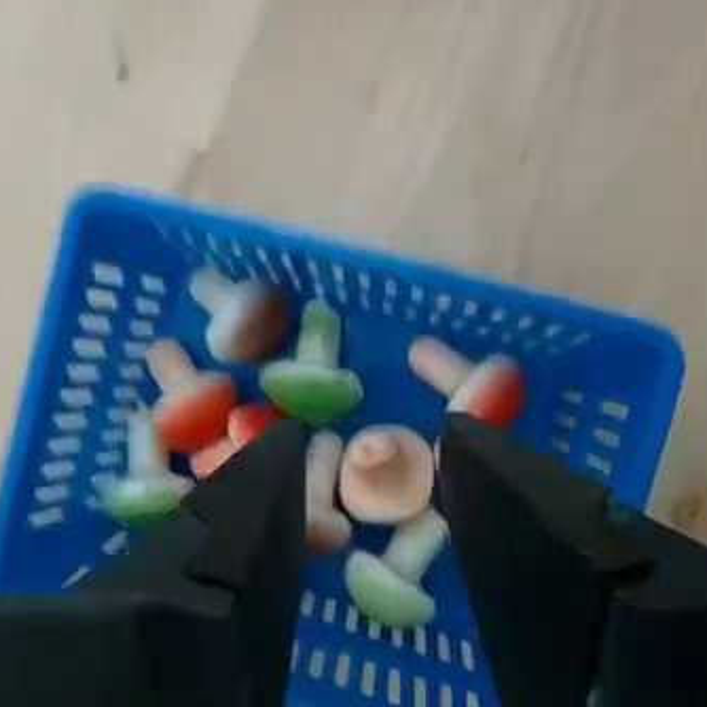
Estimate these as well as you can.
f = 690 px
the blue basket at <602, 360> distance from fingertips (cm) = 10
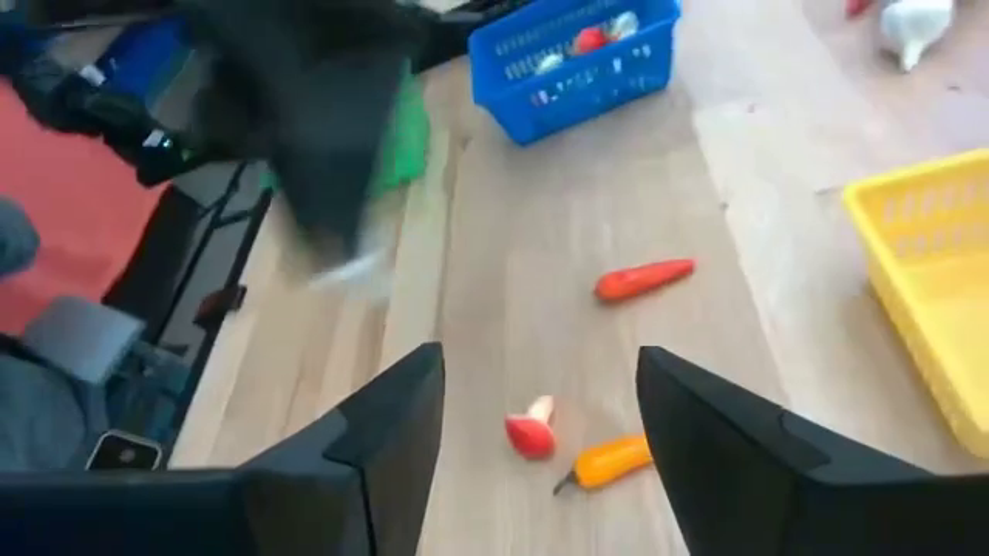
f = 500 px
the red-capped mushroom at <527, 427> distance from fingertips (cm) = 15
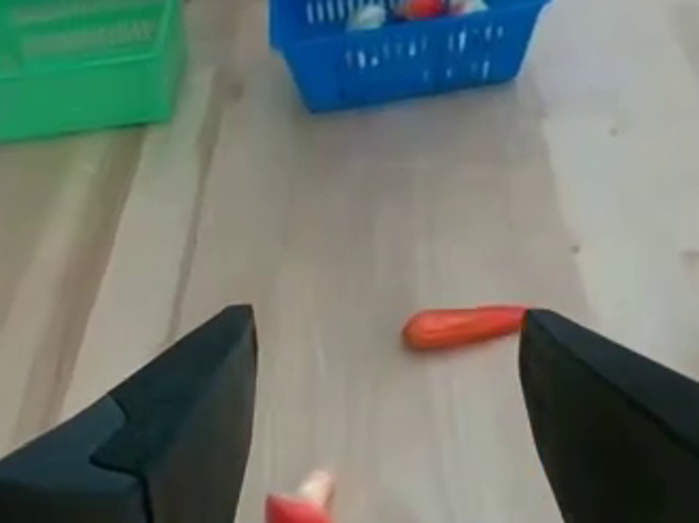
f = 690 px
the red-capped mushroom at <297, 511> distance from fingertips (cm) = 15
